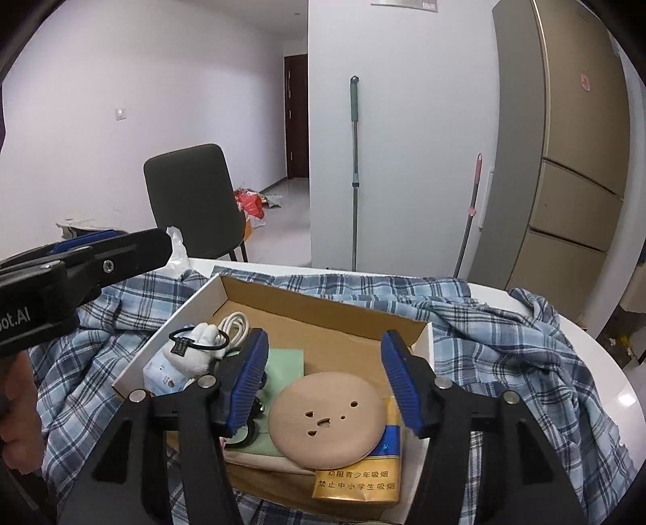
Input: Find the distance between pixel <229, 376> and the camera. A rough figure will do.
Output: 8 cm
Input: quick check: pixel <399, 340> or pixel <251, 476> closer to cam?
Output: Pixel <399, 340>
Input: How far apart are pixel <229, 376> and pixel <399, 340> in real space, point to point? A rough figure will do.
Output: 8 cm
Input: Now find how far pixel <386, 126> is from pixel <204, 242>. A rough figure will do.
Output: 100 cm
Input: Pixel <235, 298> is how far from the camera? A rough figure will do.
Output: 29 cm
